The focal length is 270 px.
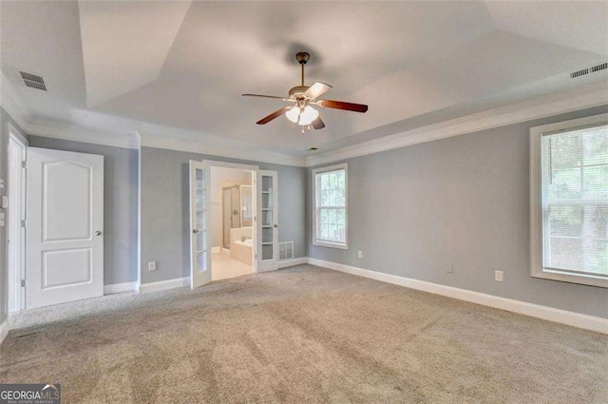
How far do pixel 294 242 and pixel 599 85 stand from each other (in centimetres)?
496

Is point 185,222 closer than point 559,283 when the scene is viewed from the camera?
No

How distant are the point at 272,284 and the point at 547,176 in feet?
12.8

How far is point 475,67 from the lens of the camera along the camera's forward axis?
8.11ft

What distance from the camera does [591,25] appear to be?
1825mm

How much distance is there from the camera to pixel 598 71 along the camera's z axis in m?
2.40

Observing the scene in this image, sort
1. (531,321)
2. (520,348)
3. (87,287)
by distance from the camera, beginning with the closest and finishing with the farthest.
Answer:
(520,348), (531,321), (87,287)

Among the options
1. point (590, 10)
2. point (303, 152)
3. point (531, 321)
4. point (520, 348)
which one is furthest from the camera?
point (303, 152)

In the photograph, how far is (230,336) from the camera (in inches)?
102

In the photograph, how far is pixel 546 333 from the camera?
263 cm

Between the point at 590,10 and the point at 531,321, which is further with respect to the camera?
the point at 531,321

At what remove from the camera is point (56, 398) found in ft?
5.81

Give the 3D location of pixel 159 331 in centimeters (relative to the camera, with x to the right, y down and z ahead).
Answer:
(-147, 131, 272)

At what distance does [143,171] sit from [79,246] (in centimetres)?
133

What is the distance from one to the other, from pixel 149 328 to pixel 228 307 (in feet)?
2.90

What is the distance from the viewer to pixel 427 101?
10.2 feet

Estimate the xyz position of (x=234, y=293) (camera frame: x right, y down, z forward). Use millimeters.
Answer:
(-1034, 1350, 3971)

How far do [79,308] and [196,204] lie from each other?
1.96m

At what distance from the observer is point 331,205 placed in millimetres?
5648

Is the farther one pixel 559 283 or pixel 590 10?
pixel 559 283

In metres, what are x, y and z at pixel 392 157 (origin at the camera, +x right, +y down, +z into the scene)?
(1.49, -0.75, 4.48)

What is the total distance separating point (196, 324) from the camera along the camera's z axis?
2.88 metres

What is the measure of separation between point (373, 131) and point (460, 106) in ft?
4.05
